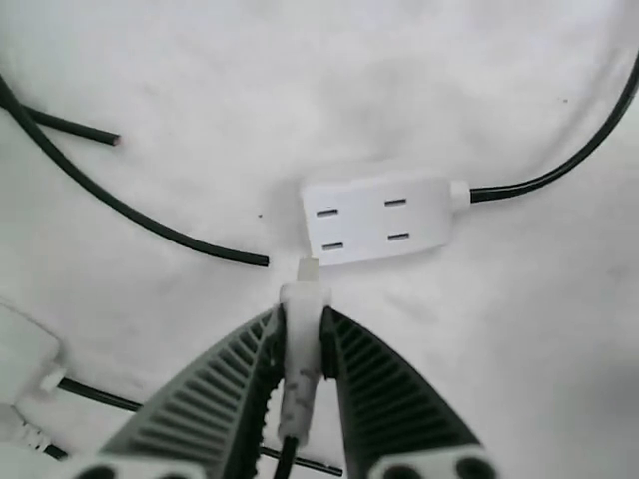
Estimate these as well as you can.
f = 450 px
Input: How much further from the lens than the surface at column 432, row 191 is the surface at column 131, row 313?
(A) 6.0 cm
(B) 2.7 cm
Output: B
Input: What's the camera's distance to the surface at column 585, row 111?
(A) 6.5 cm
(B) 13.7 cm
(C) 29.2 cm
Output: B
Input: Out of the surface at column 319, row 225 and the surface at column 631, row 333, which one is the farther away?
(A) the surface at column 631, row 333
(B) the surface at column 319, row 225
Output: A
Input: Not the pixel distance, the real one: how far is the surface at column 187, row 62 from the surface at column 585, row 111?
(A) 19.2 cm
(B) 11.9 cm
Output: B
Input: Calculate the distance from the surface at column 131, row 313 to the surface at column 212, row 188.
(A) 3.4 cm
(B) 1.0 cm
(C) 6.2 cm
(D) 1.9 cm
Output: C
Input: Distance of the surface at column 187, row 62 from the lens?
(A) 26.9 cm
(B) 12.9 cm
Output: B
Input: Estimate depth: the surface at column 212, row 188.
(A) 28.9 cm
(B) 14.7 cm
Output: B
